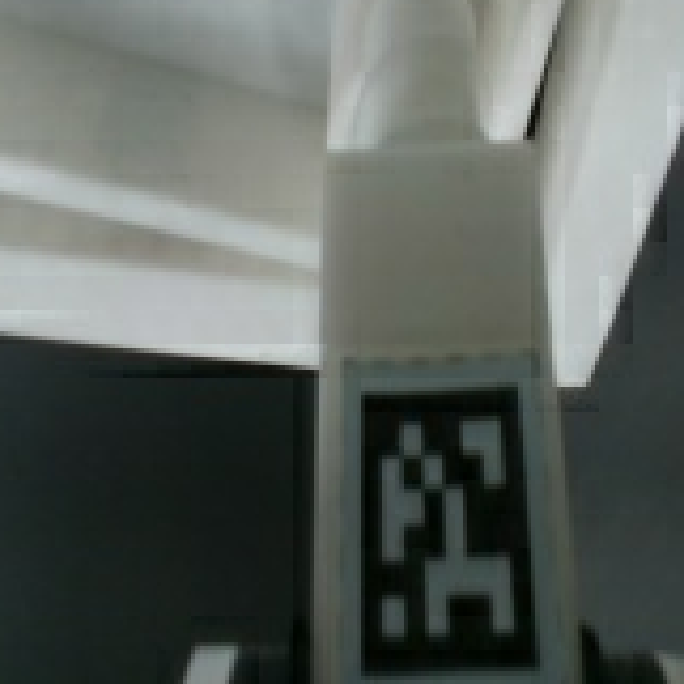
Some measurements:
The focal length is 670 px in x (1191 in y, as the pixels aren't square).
From the lens, point (316, 48) is about 17 cm away.
From the lens, point (235, 48) is about 17 cm away.
From the lens, point (235, 384) is about 25 cm away.
From the lens, point (257, 346) is about 18 cm away.
From the lens, point (40, 61) is about 17 cm away.
From the lens, point (295, 150) is about 16 cm away.
The distance separating point (257, 346) and point (316, 48) is roughly 5 cm.
